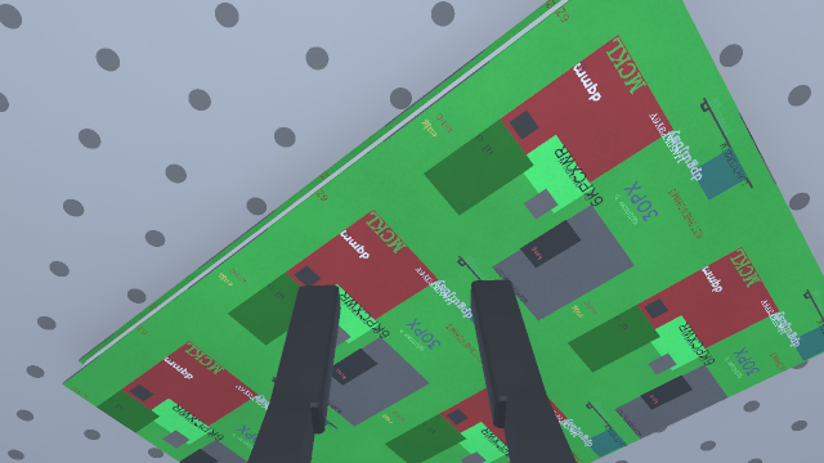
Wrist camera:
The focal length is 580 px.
Input: How far is the fingertip position from the book?
Output: 0.040m
Input: How far is the fingertip position from the spot at pixel <357, 300>?
Output: 0.035m
Input: How far is the fingertip position from the spot at pixel <605, 135>?
Output: 0.058m
